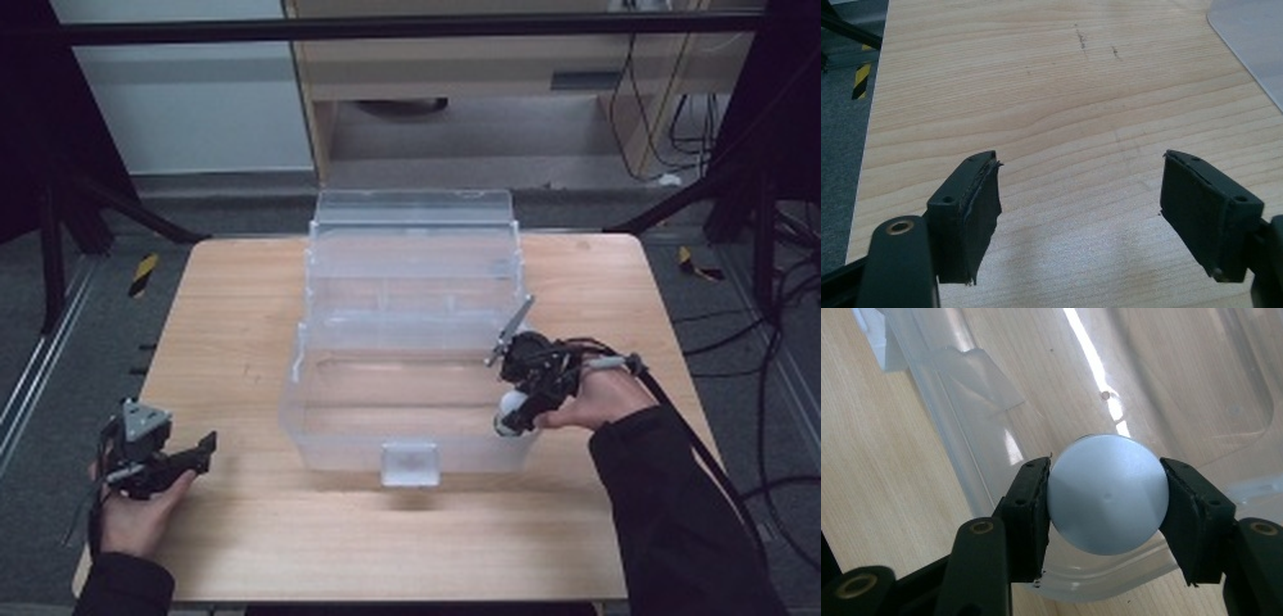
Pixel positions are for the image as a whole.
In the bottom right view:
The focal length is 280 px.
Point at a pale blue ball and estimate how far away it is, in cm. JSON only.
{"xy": [1106, 494], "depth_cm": 8.2}
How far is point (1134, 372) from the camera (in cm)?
19.5
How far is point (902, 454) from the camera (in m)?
0.19
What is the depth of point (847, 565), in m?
0.19
